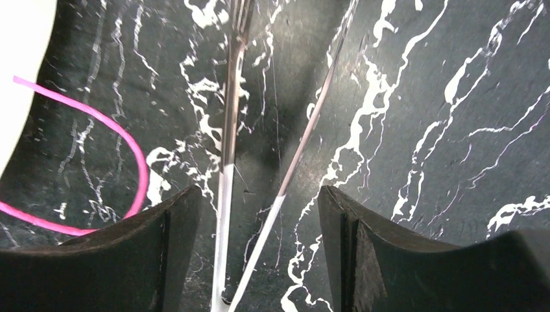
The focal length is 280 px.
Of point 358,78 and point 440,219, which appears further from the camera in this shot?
point 440,219

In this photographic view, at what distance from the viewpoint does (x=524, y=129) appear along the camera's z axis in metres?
0.212

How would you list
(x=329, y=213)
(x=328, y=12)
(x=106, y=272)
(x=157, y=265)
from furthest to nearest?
(x=328, y=12) → (x=329, y=213) → (x=157, y=265) → (x=106, y=272)

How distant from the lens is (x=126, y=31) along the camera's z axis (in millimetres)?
189

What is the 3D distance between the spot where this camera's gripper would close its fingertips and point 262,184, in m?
0.076

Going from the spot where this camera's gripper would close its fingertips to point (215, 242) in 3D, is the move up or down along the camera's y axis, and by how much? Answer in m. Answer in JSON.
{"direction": "down", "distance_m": 0.055}

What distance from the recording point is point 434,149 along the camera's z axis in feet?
0.711

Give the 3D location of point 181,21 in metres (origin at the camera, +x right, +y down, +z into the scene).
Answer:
(-0.063, -0.092, 0.187)

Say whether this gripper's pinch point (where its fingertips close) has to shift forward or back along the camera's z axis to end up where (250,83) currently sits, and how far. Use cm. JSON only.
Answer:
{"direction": "forward", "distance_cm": 5.1}

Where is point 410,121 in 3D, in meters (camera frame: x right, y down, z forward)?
(0.102, -0.028, 0.210)

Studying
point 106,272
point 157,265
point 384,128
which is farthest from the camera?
point 384,128

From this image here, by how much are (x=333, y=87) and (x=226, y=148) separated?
0.092 meters

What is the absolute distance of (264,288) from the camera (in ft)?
0.846

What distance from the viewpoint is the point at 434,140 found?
21.4cm

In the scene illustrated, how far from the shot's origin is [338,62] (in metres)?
0.196

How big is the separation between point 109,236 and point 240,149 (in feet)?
0.460

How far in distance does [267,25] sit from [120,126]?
0.129m

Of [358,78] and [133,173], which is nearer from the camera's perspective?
[358,78]

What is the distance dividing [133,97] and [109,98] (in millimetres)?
18

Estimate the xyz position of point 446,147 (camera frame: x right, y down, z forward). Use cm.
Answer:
(13.3, -0.9, 21.6)

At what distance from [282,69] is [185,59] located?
0.223 feet

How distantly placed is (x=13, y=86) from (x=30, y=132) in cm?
5.9

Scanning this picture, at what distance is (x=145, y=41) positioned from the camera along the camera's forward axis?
19.1 cm

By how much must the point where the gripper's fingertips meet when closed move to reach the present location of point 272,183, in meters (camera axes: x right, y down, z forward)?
(0.006, 0.003, 0.075)

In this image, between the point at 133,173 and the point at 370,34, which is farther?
the point at 133,173

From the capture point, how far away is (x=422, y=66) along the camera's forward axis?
197 mm

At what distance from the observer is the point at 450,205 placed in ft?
0.761
